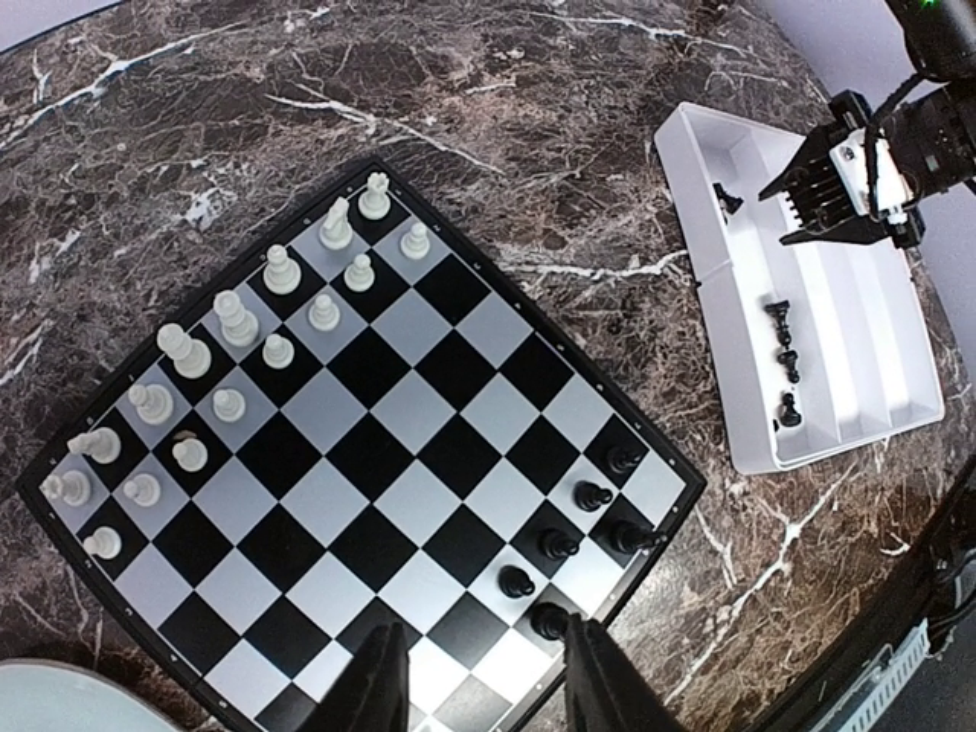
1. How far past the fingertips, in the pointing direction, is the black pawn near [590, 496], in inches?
5.9 inches.
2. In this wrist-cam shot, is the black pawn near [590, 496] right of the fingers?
Yep.
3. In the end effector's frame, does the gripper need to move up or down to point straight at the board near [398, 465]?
Down.
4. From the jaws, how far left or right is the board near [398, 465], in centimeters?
Left by 4.1 centimeters.
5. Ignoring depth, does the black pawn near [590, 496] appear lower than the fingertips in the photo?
Nope.
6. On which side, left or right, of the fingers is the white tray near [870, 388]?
Right.
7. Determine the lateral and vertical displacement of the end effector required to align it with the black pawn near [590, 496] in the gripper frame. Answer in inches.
Right by 2.2 inches, down by 3.1 inches.
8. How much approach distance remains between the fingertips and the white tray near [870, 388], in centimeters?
25.2 centimeters.
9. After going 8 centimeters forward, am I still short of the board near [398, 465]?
Yep.
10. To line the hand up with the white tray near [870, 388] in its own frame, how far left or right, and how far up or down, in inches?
Right by 12.8 inches, down by 2.8 inches.
